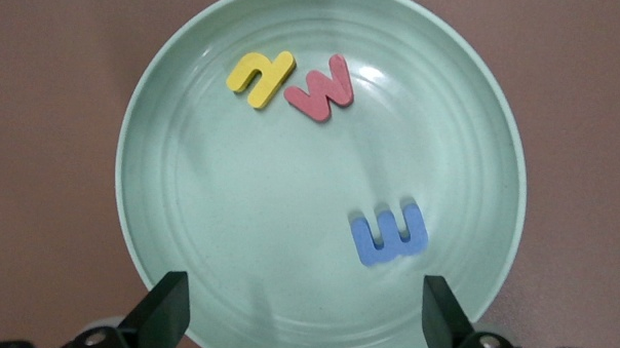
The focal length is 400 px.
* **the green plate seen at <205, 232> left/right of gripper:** Left.
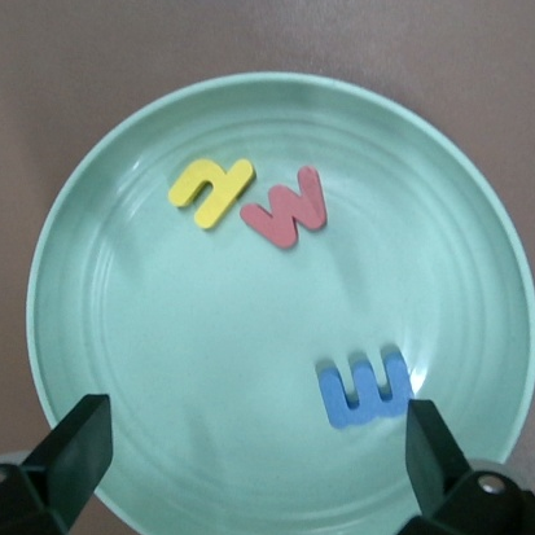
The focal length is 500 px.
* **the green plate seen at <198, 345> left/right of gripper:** Left.
